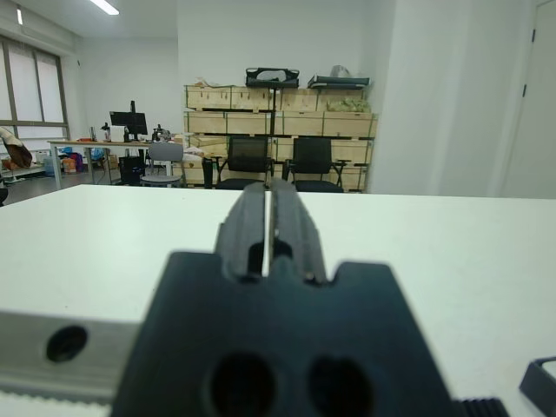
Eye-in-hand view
- If I'm looking through this camera, how far away is the spot at pixel (12, 283)?
- The estimated depth of the spot at pixel (12, 283) from the camera is 0.24 m.
- Identify the one closer to the camera: the spot at pixel (460, 136) or the spot at pixel (23, 21).
- Checking the spot at pixel (460, 136) against the spot at pixel (23, 21), the one with less depth is the spot at pixel (460, 136).
- checking depth order, the spot at pixel (316, 16) or the spot at pixel (543, 180) nearer the camera?
- In this photo, of the spot at pixel (316, 16) and the spot at pixel (543, 180), the one closer to the camera is the spot at pixel (543, 180).
- Okay, the spot at pixel (463, 213) versus the spot at pixel (441, 340): which one's closer to the camera?
- The nearer to the camera, of the spot at pixel (463, 213) and the spot at pixel (441, 340), is the spot at pixel (441, 340).
